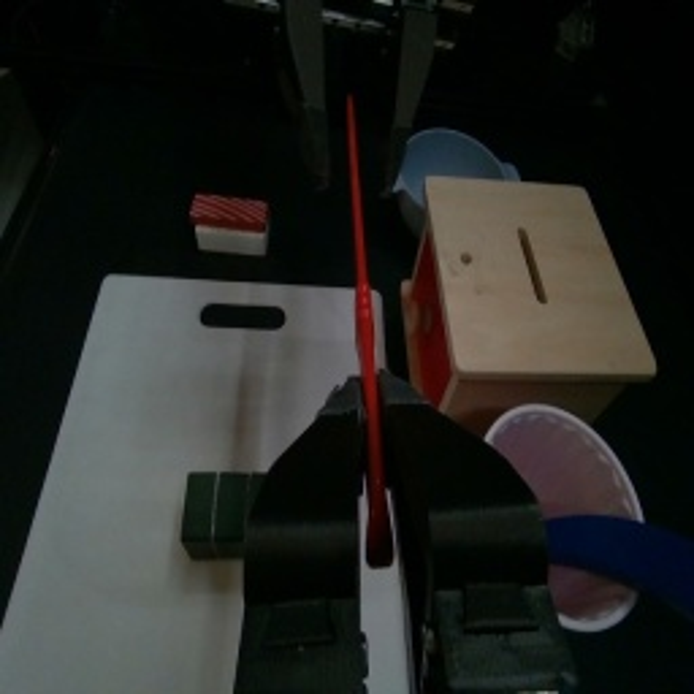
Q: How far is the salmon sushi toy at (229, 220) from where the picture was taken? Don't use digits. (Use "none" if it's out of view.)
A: forty-one centimetres
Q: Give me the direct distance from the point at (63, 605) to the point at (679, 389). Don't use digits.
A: fifty-five centimetres
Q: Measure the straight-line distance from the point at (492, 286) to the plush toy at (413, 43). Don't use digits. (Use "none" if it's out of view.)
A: none
